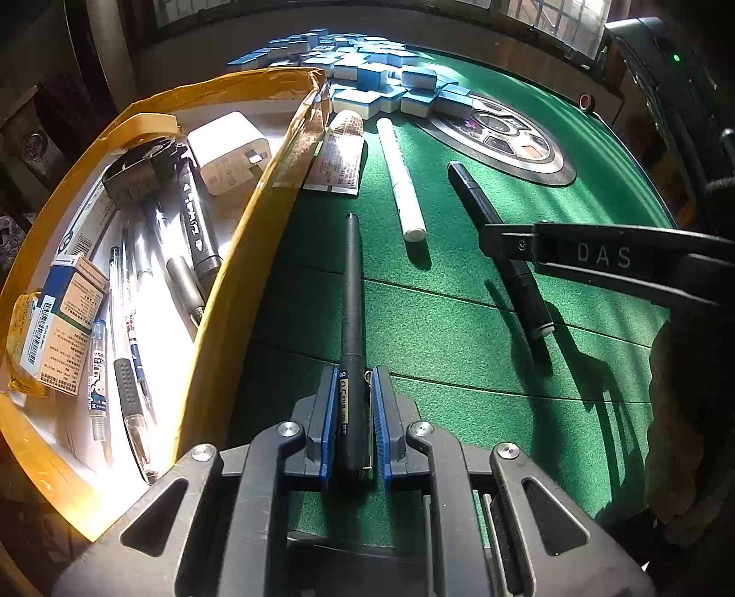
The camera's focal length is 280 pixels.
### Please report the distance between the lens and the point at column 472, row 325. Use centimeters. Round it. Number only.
15

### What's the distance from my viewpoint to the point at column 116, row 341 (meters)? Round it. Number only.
0.11

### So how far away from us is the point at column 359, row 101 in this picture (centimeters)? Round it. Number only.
23

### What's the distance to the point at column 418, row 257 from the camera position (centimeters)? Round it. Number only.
16

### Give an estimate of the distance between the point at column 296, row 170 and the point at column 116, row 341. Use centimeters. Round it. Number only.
14

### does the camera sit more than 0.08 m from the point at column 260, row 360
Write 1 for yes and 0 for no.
1

